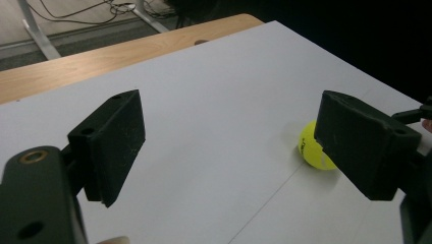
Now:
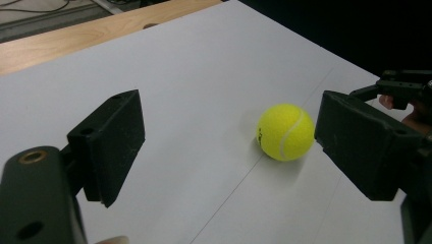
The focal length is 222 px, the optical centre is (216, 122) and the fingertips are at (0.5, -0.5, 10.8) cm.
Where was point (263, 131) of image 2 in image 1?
[306, 140]
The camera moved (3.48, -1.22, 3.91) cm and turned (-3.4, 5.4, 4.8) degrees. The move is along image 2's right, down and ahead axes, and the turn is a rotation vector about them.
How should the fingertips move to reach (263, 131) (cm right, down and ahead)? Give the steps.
In image 1: (306, 140)
Lens distortion: small
Corrected for the turn = (306, 140) rotated by (3.4, -5.4, -4.8) degrees = (283, 120)
Disparity in x = 283 − 263 = 20 px
Pixels from centre = 283 − 216 = 67 px
Depth = (focal length × move right − pixels from centre × move ahead) ÷ disparity = (222 × 3.48 − 67 × 3.91) ÷ 20 = (772.56 − 261.97) ÷ 20 = 510.59 ÷ 20 = 25.5 cm
Right of the camera = (x − centre x) × depth ÷ focal length = (263 − 216) × 25.5 ÷ 222 = 5.4 cm
Down from the camera = (y − centre y) × depth ÷ focal length = (131 − 122) × 25.5 ÷ 222 = 1.0 cm
From the fingertips = (right, down, depth) − fingertips = (5.4, 1.0, 25.5) − (0.5, -0.5, 10.8) = (4.9, 1.5, 14.7) cm
Would the fingertips close on that exact spot? no
